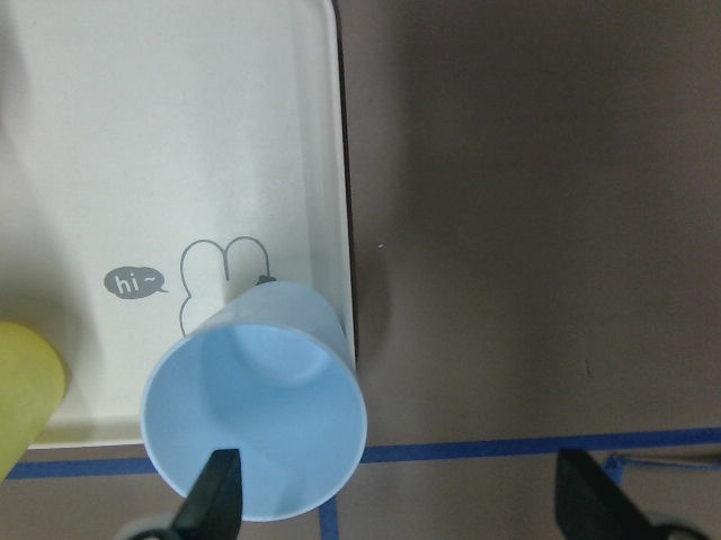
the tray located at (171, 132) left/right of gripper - left
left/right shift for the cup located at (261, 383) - left 6.3 centimeters
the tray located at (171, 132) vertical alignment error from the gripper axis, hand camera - up 11.1 centimeters
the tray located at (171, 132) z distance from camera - 23.2 centimeters
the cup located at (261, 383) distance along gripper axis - 9.4 centimeters
